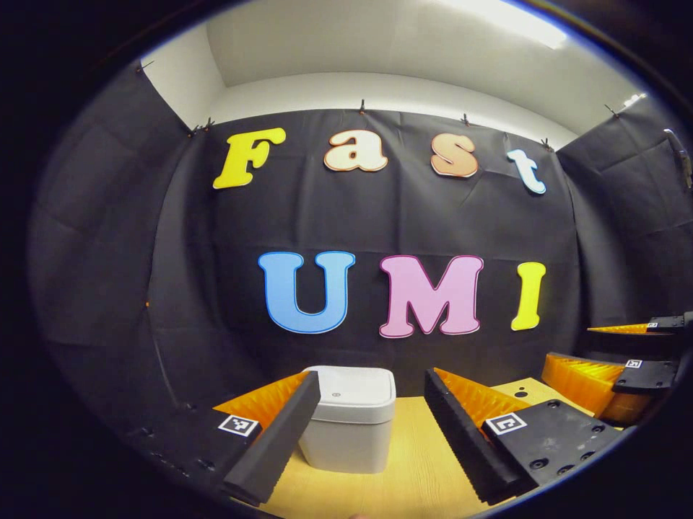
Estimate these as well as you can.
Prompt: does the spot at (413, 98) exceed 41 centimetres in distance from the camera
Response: yes

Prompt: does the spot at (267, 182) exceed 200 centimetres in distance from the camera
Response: no

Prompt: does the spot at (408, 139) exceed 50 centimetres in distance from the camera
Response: yes

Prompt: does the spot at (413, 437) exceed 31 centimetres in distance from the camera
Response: yes

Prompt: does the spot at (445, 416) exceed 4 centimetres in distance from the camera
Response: yes

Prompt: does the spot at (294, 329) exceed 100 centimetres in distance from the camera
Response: no

